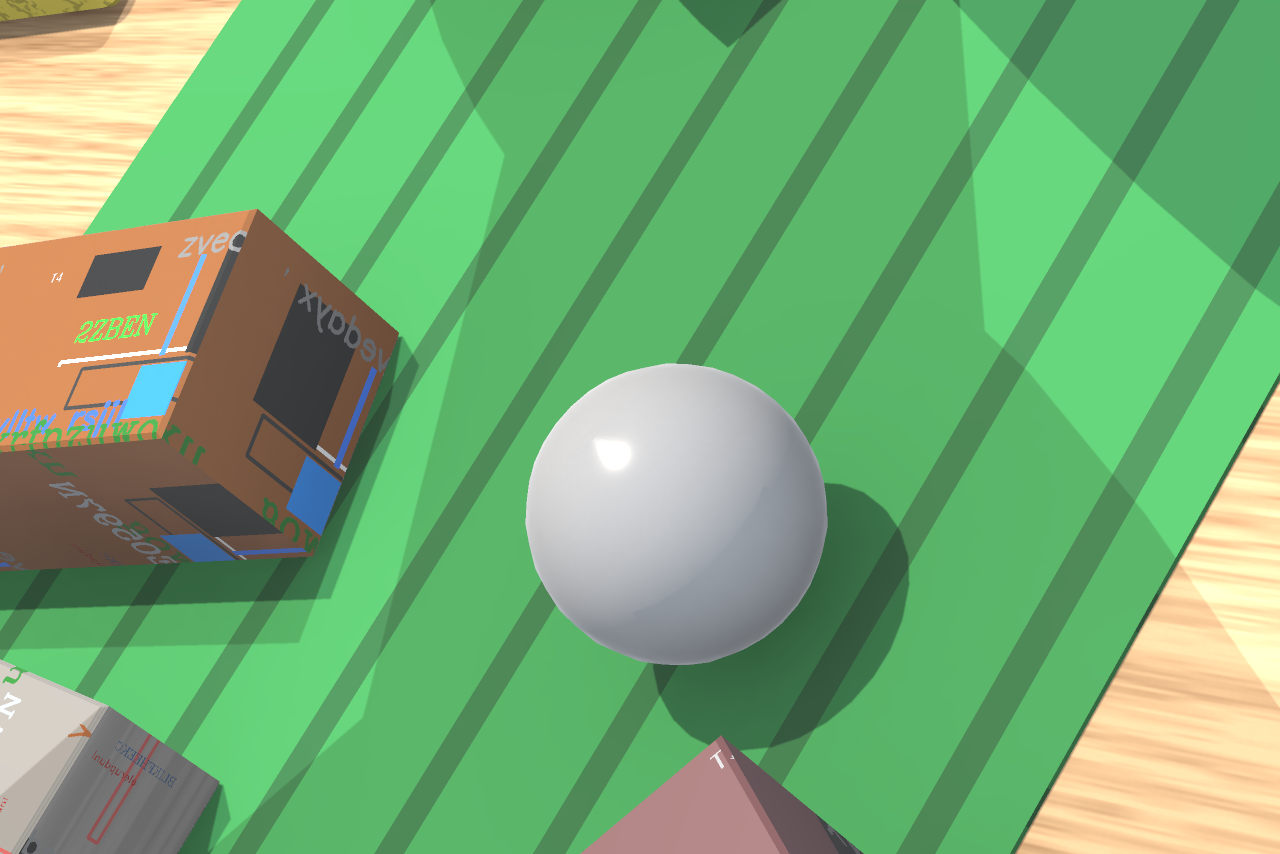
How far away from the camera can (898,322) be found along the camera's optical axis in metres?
0.463

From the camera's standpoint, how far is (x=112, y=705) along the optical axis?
0.525 metres

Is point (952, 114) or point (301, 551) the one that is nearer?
point (952, 114)

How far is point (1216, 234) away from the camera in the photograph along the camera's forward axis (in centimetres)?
43.5

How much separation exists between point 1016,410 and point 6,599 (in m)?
0.211

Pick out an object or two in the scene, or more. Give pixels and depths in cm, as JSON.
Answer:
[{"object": "ball", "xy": [676, 514], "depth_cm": 41.5}]

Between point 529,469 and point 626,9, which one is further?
point 626,9

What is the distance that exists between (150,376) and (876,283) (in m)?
0.120

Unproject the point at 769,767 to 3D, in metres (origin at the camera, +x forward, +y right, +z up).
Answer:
(0.430, 0.018, -0.048)

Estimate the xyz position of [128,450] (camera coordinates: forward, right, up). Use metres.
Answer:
(0.498, -0.083, -0.004)

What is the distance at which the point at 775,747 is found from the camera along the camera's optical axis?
431 millimetres

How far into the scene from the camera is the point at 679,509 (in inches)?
16.34

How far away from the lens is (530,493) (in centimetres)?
43.1

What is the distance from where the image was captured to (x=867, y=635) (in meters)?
0.433

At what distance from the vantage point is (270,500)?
507 millimetres

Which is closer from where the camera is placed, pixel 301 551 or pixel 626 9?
pixel 301 551

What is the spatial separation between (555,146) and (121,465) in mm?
96

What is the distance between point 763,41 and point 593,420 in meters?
0.118
